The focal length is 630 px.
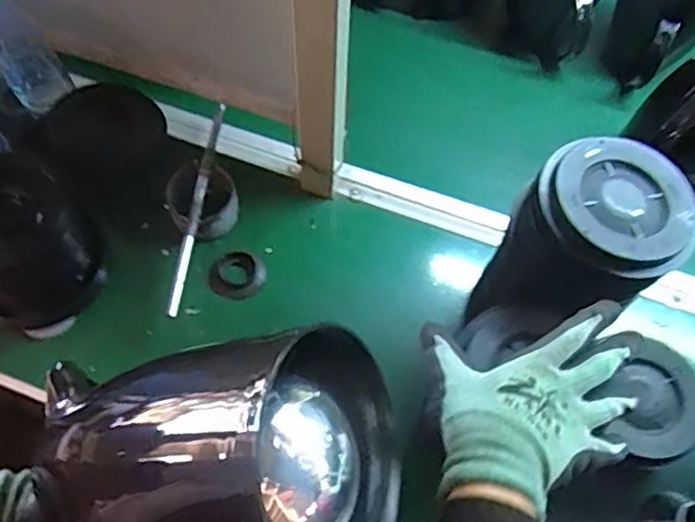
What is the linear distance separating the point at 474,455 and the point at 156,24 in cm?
52.3

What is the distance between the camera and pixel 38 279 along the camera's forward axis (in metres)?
0.63

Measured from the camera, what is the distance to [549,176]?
47.9 centimetres

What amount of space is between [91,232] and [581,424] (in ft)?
1.79

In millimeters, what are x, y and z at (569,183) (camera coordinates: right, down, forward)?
(162, -57, 461)

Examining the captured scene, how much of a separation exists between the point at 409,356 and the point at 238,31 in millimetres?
374

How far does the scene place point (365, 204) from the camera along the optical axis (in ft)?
2.41

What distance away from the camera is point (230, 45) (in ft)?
2.08

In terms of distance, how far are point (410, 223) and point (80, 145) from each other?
37.9 cm

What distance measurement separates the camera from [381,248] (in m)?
0.71

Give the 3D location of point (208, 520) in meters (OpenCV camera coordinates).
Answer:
(-0.068, 0.126, 0.307)

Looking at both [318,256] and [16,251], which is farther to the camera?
[318,256]

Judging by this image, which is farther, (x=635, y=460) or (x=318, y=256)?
(x=318, y=256)

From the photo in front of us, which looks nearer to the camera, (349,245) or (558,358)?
(558,358)

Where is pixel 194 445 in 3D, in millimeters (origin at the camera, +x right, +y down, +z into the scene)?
(-77, 93, 319)

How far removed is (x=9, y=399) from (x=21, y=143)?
0.36 m

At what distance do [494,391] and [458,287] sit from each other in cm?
29.7

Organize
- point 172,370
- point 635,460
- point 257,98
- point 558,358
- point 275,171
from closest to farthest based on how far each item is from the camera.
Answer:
point 172,370 → point 558,358 → point 635,460 → point 257,98 → point 275,171

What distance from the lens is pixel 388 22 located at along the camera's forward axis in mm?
811

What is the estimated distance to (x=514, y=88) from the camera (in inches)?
31.45

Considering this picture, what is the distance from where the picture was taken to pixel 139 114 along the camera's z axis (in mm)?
710

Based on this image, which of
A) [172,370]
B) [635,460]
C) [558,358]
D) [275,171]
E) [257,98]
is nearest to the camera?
[172,370]

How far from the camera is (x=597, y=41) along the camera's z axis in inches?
29.26
